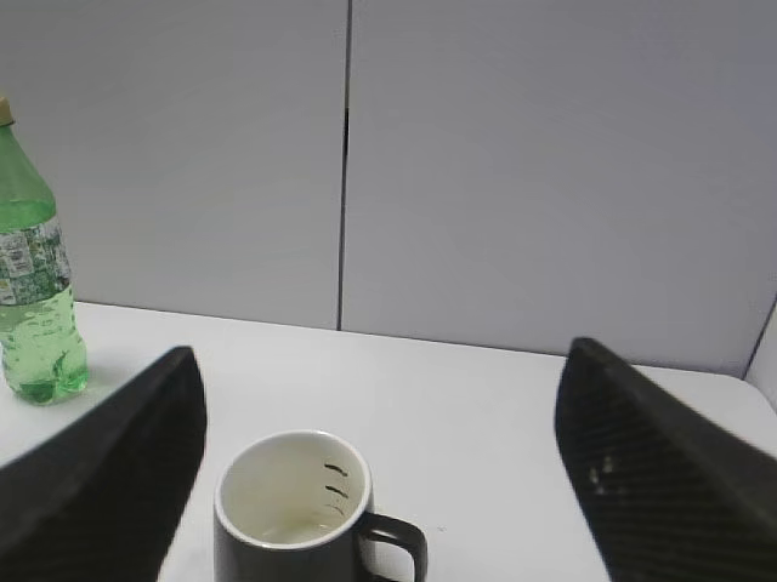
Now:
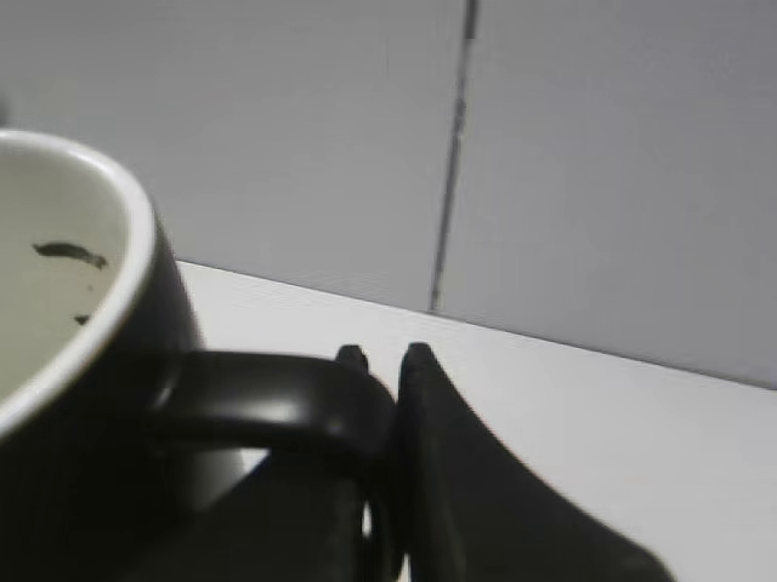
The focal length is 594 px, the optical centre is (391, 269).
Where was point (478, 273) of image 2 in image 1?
[367, 300]
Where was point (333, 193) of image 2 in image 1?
[266, 256]
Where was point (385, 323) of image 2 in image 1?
[308, 339]
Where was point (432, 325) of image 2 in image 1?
[340, 338]
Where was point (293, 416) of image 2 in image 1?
moved
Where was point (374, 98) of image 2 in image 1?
[286, 197]
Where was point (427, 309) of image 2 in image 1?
[336, 327]
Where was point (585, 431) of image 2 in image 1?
[433, 392]
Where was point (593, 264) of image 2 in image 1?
[435, 289]
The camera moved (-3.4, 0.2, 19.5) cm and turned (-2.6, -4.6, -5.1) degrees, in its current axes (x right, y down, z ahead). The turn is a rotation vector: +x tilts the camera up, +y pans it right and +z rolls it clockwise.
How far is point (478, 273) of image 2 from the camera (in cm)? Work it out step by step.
Same point in image 1: (367, 300)
Lens distortion: small
With the camera's turn undone = (367, 300) rotated by (2.6, 4.6, 5.1) degrees = (413, 273)
Parallax in x = 413 - 478 = -65 px
Pixels from centre = 413 - 391 = 22 px
Depth = (focal length * move right - pixels from centre * move ahead) / parallax = (594 * (-3.4) - 22 * 19.5) / (-65) = (-2019.6 - 429) / (-65) = -2448.6 / (-65) = 37.7 cm
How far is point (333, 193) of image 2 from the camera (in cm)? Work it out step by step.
Same point in image 1: (266, 256)
Lens distortion: small
With the camera's turn undone = (266, 256) rotated by (2.6, 4.6, 5.1) degrees = (318, 221)
Parallax in y = 221 - 193 = 28 px
Pixels from centre = 221 - 269 = -48 px
Depth = (focal length * move down - pixels from centre * move ahead) / parallax = (594 * 0.2 - (-48) * 19.5) / 28 = (118.8 - (-936)) / 28 = 1054.8 / 28 = 37.7 cm
